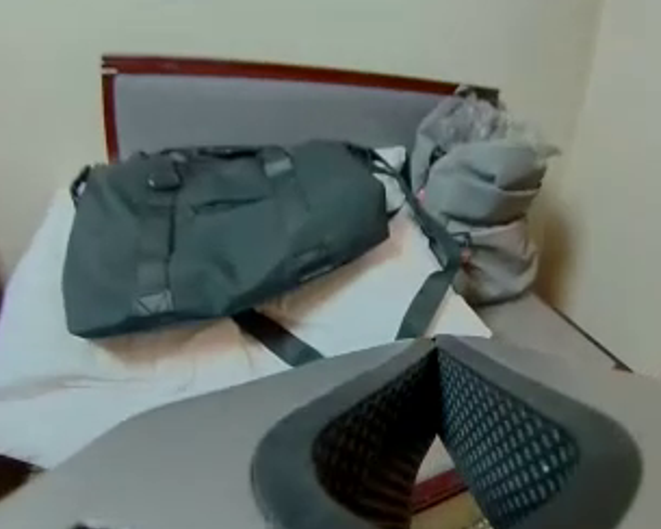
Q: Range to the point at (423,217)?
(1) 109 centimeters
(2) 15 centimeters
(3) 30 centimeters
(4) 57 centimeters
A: (4) 57 centimeters
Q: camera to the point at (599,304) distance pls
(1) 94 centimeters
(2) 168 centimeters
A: (1) 94 centimeters
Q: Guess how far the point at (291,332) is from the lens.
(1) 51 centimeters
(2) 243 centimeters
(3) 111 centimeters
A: (1) 51 centimeters
